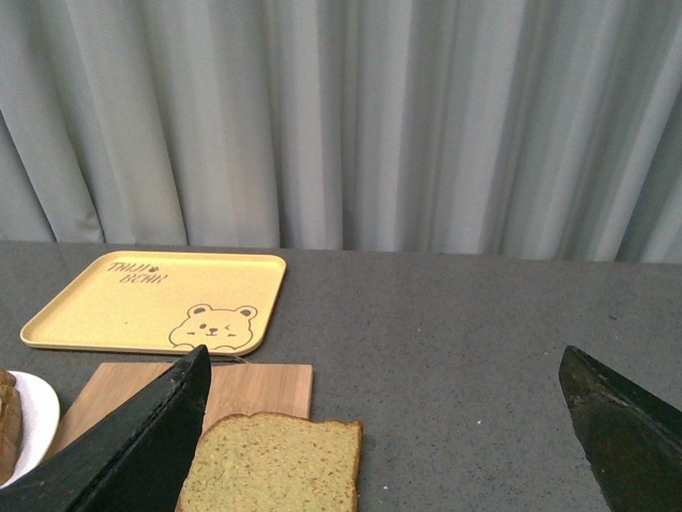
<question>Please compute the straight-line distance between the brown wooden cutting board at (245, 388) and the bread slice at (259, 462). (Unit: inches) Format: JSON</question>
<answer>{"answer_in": 4.0}</answer>
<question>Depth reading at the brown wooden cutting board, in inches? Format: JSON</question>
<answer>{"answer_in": 17.3}</answer>
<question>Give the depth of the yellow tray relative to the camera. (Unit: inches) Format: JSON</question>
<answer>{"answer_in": 23.5}</answer>
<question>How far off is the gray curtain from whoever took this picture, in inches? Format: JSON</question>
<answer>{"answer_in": 25.8}</answer>
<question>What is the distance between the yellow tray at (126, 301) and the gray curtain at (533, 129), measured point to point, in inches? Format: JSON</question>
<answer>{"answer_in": 25.9}</answer>
